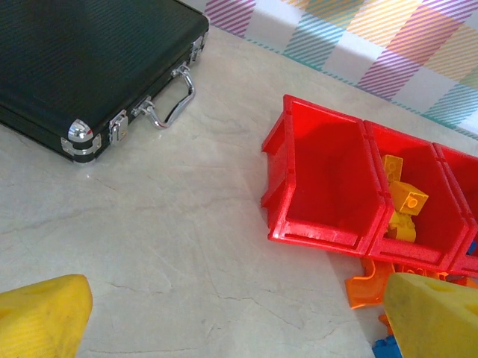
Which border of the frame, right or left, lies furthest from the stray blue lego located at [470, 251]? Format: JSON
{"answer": "left"}
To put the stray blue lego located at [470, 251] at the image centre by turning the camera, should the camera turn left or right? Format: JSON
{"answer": "right"}
